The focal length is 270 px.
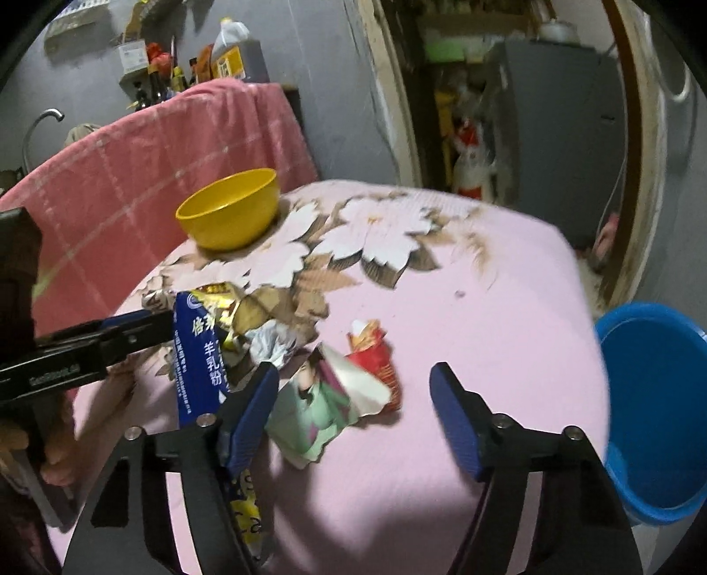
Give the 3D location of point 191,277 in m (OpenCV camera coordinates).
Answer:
(-0.181, -0.019, 0.270)

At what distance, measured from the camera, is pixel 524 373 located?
0.388 ft

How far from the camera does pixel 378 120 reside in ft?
1.81

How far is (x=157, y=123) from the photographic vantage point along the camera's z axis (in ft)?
0.86

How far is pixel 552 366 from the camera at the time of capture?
116mm

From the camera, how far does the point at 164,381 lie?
0.519ft

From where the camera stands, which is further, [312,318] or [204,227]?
[204,227]

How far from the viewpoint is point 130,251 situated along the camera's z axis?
274 millimetres

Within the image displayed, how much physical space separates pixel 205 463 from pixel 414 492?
8.5 cm

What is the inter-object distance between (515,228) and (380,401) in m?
0.21

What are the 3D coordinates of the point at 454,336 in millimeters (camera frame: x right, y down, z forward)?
(60, 24, 148)

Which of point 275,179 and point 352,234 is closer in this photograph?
point 352,234

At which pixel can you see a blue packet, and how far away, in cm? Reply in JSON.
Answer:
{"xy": [199, 354], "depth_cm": 11.7}

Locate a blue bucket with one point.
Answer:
(654, 398)

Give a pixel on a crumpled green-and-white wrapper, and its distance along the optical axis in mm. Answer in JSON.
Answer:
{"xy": [318, 407], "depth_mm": 121}

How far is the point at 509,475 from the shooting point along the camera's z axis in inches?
1.90

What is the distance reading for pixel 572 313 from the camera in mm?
138

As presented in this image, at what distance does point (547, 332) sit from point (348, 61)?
0.67 m

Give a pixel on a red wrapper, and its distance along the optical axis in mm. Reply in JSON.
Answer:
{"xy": [376, 354], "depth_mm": 130}

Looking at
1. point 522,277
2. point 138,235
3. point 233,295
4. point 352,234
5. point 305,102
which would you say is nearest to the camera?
point 522,277

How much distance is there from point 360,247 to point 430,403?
0.478 ft
